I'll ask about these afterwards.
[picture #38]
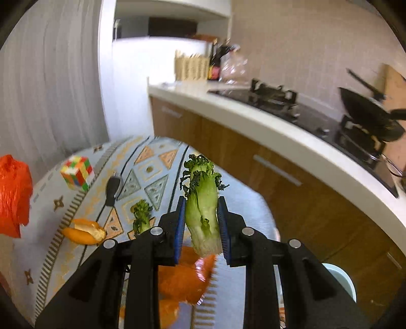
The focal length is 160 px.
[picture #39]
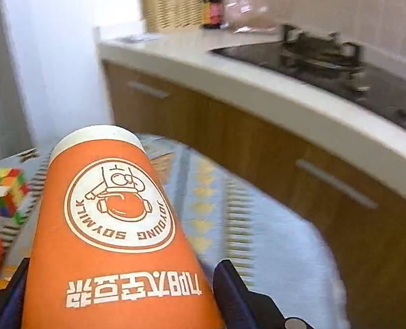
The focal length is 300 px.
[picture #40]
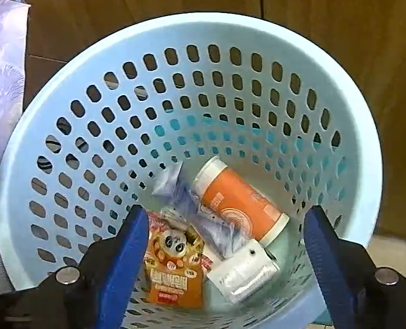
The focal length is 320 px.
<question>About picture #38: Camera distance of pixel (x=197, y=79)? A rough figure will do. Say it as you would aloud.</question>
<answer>seventy-six centimetres</answer>
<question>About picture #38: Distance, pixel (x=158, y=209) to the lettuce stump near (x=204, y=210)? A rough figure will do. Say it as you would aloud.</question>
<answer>eighteen centimetres</answer>
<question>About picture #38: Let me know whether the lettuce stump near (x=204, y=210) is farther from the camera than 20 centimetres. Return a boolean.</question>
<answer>false</answer>
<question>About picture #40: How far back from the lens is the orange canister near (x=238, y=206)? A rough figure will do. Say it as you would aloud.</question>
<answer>thirty-six centimetres</answer>
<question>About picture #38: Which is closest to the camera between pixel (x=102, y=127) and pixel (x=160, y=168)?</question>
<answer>pixel (x=160, y=168)</answer>
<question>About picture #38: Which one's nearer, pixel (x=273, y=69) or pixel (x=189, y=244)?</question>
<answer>pixel (x=189, y=244)</answer>
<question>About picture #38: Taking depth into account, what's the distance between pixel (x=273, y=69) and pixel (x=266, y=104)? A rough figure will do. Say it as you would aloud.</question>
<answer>forty-nine centimetres</answer>
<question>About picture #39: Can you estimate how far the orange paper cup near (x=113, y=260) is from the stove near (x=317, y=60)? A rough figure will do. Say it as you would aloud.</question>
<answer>sixty-six centimetres</answer>
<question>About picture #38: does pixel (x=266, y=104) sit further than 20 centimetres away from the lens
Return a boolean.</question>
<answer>true</answer>
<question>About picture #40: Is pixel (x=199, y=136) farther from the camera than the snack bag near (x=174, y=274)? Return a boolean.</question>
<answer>true</answer>
